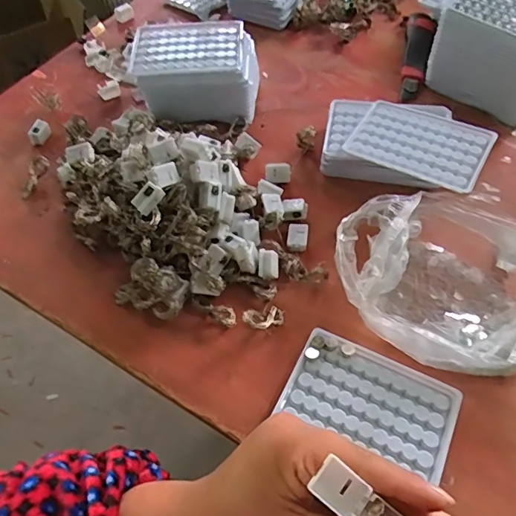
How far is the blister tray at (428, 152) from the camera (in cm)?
48.6
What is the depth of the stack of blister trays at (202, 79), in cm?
58.7
